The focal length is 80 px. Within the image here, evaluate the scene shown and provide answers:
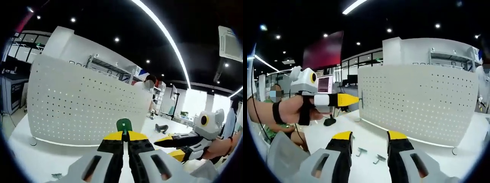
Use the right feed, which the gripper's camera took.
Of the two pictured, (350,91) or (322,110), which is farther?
(350,91)

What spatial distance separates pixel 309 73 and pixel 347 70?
5.556m

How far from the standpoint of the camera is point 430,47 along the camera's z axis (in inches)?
66.71

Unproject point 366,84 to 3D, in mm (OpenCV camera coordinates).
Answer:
(-21, -59, 497)

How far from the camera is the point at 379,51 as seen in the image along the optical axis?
3.582 m

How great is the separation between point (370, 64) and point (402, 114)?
4055 millimetres

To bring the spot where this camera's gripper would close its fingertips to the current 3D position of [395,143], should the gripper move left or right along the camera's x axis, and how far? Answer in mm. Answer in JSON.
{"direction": "right", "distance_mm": 17}

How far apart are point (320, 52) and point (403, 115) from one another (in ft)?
2.828

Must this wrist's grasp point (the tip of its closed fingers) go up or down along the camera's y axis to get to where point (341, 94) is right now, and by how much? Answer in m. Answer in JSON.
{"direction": "up", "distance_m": 0.055}

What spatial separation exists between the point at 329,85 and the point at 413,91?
0.751 meters

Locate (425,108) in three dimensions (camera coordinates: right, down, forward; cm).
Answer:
(24.2, 6.1, 28.5)

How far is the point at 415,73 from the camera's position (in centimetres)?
29.3

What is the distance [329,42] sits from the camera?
22.36 inches

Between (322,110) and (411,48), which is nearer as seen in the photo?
(322,110)

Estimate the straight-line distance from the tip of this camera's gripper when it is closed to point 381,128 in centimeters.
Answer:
38.2

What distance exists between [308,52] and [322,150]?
1.037 metres

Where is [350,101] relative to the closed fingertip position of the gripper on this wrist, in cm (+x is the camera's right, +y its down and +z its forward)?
(-5.2, -3.9, 4.1)

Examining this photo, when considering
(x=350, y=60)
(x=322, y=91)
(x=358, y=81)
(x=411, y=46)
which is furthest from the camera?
(x=350, y=60)

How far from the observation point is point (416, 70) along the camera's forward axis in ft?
0.946

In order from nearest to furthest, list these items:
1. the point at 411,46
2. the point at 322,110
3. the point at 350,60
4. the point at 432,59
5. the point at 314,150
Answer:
the point at 322,110 < the point at 314,150 < the point at 432,59 < the point at 411,46 < the point at 350,60

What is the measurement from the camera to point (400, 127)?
1.251 feet

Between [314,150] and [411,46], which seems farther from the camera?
[411,46]

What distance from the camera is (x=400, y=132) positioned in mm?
386

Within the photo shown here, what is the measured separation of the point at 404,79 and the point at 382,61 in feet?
11.696

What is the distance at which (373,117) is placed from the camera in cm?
50.3

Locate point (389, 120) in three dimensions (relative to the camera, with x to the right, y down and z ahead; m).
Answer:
(0.113, 0.144, 0.422)

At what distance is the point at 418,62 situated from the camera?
212.3cm
